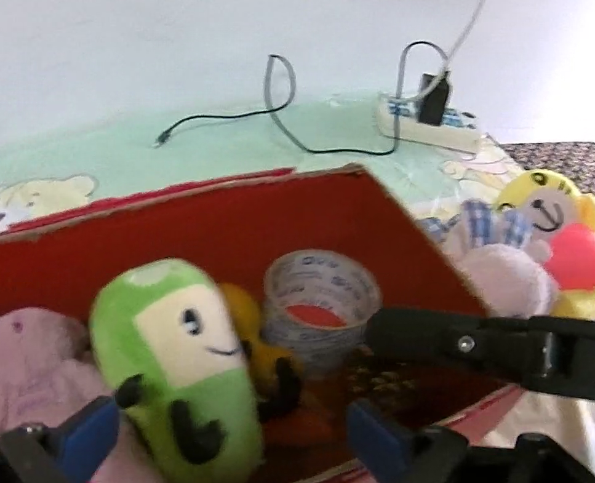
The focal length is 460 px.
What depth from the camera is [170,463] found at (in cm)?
18.7

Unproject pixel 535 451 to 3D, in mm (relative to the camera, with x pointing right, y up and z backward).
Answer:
(54, -43, -82)

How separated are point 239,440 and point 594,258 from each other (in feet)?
1.236

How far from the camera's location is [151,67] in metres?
0.570

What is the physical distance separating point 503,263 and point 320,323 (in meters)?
0.154

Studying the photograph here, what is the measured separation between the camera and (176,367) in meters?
0.200

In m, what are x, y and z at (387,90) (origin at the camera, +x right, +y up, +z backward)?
(0.162, 0.265, -0.765)

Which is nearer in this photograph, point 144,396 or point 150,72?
point 144,396

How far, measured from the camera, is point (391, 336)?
0.143 metres

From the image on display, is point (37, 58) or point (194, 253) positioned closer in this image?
point (194, 253)

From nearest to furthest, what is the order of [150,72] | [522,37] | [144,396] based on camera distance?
[144,396]
[150,72]
[522,37]

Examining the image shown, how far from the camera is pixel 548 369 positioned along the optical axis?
96 mm

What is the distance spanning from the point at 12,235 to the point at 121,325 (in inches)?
3.67

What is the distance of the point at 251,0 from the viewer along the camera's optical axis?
0.570 m

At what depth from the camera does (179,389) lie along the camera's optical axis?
7.67 inches

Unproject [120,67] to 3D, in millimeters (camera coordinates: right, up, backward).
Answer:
(-228, 239, -550)

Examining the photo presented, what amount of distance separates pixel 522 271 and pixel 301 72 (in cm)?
48.6

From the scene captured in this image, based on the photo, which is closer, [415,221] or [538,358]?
[538,358]

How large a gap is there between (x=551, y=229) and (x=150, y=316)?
385mm

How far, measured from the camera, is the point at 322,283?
366 millimetres

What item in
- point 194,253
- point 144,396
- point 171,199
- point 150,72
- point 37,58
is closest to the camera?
point 144,396

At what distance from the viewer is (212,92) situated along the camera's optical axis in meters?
0.634

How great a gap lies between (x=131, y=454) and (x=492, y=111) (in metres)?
0.970
